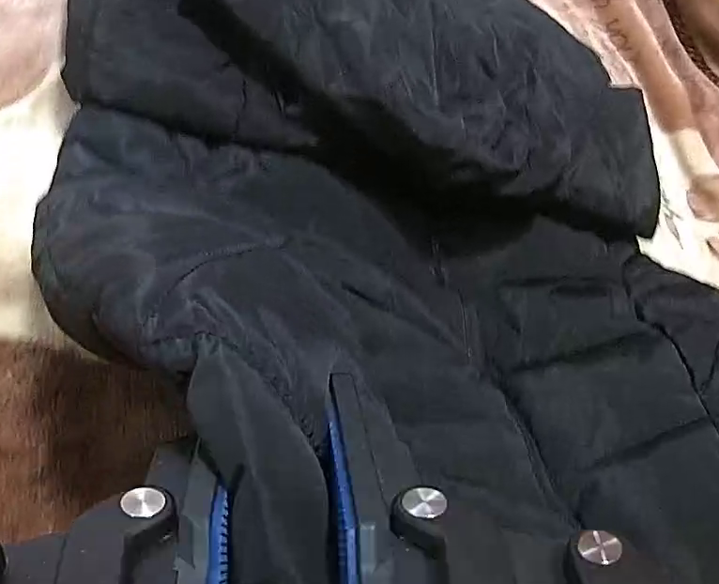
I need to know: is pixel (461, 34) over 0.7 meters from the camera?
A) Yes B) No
B

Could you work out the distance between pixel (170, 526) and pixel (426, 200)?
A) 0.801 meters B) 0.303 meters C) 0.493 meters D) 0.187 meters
B

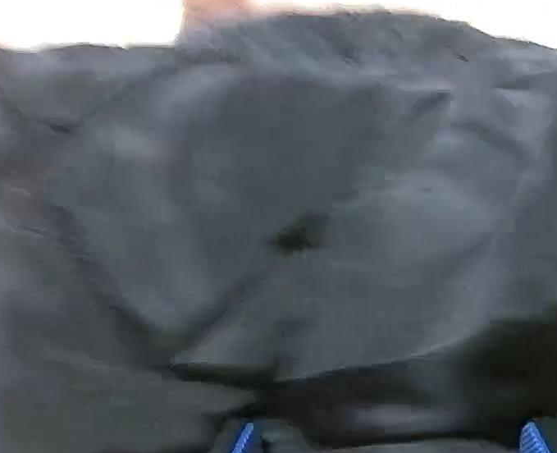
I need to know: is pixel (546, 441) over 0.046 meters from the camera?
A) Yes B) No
A

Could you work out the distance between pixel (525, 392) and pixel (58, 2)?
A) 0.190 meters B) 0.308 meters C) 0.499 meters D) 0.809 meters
C

